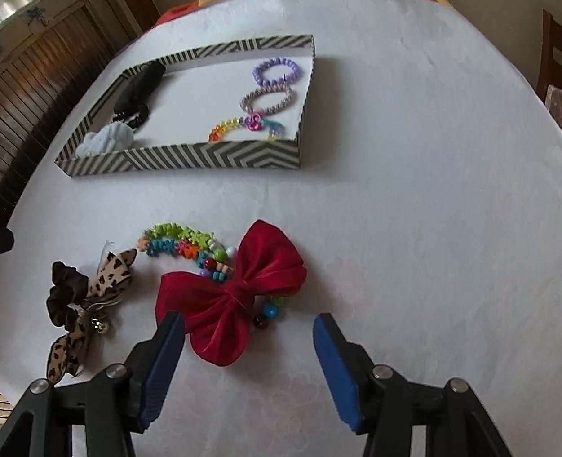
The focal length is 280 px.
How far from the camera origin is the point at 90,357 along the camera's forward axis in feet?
0.595

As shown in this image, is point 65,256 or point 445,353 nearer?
point 445,353

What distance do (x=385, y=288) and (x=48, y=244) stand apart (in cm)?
37.1

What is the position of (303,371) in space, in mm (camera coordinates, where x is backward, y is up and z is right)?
(-164, -93, 17)

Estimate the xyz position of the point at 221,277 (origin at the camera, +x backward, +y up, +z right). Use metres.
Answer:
(-0.191, -0.035, -0.042)

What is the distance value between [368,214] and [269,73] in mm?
241

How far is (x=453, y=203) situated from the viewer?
0.206 meters

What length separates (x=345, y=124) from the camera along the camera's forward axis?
262 millimetres

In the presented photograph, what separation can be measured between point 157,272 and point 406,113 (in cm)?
29.5

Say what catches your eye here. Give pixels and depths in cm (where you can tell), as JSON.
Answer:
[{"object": "colourful bead bracelet", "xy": [178, 243]}, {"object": "red velvet bow", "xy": [241, 295], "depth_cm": 17.1}]

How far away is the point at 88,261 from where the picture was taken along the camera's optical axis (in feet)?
0.756

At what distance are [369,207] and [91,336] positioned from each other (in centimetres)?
26.4

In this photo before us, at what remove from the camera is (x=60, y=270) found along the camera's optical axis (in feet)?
0.612

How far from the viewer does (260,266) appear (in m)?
0.179

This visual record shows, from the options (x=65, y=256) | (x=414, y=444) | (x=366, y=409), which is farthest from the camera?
(x=65, y=256)

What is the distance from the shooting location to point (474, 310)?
163 mm

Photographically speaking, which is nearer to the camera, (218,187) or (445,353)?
(445,353)

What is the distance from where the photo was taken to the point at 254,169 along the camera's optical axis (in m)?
0.248
